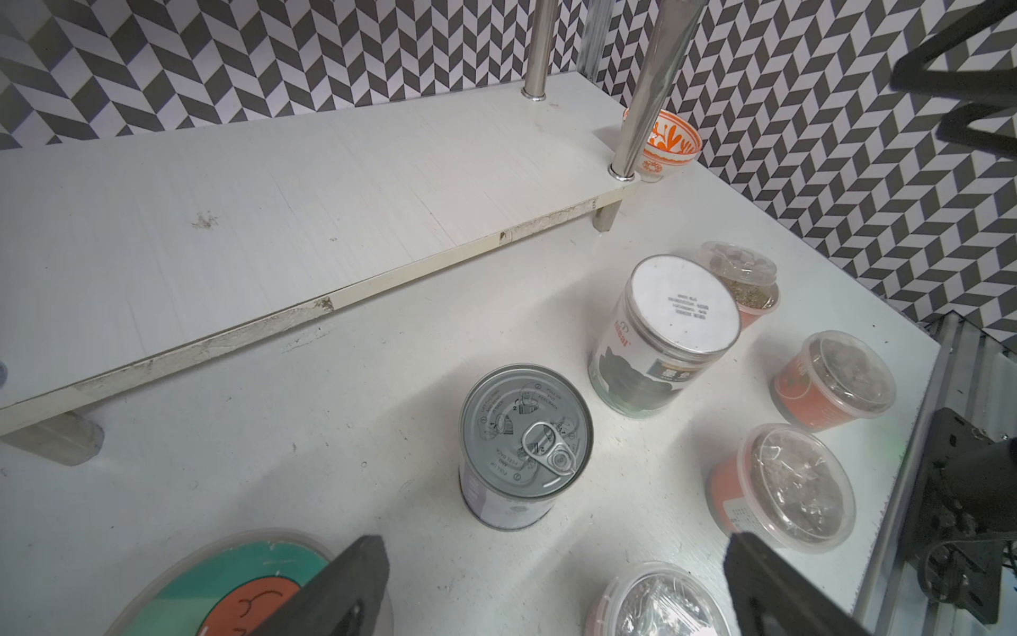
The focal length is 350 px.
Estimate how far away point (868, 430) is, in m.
0.355
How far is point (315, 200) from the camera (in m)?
0.271
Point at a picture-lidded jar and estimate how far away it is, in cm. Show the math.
Pixel: (672, 327)
Endpoints: (621, 298), (695, 376)
Apparent size = sqrt((695 - 621)^2 + (376 - 298)^2) = 108 px
Physical size ≈ 7.2 cm
Distance = focal length * physical size / apparent size = 350 * 7.2 / 108 = 23.3 cm
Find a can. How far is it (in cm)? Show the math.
Pixel: (524, 422)
Endpoints: (461, 447), (591, 447)
Apparent size = 591 - 461 = 130 px
Physical size ≈ 7.1 cm
Distance = focal length * physical size / apparent size = 350 * 7.1 / 130 = 19.1 cm
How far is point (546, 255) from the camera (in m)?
0.388
